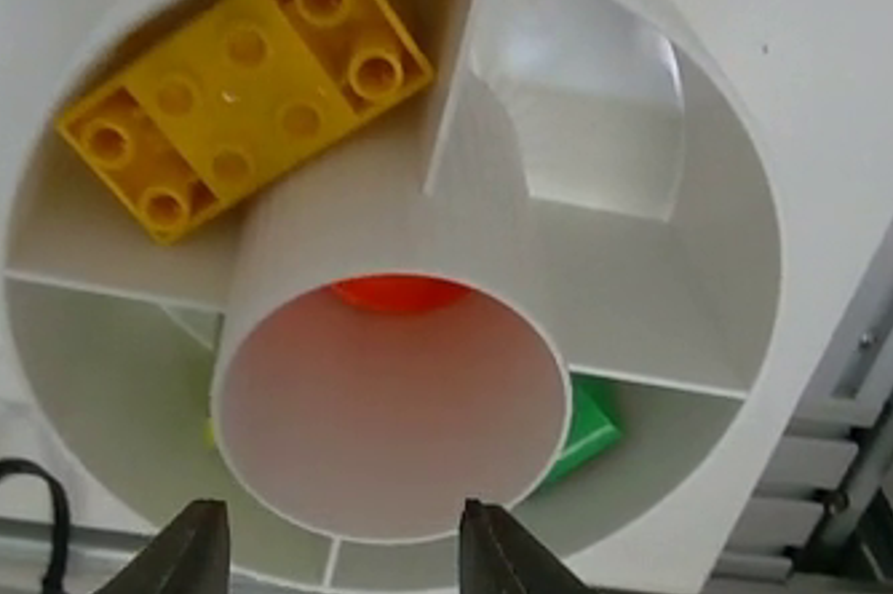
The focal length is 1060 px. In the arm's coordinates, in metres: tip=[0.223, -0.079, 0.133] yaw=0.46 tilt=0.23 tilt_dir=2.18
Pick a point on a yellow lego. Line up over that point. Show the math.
Yellow lego: pixel (274, 73)
Spot straight below the gripper: (365, 104)
Error right in the image: about -0.015 m
Error up in the image: about 0.038 m
Image right, in the arm's axes = (cos(yaw), sin(yaw)) = (cos(0.46), sin(0.46)) = (0.896, 0.444)
Image up, in the arm's axes = (-sin(yaw), cos(yaw)) = (-0.444, 0.896)
Move = error right * image right + error up * image up = -0.015 * (0.896, 0.444) + 0.038 * (-0.444, 0.896) = (-0.030, 0.027) m
Target = tip + move = (0.223, -0.079) + (-0.030, 0.027) = (0.193, -0.052) m
Length of the move = sqrt((-0.030)^2 + 0.027^2) = 0.040 m
Lined up to begin with (within 0.02 m)? 0.040 >= 0.02, so no
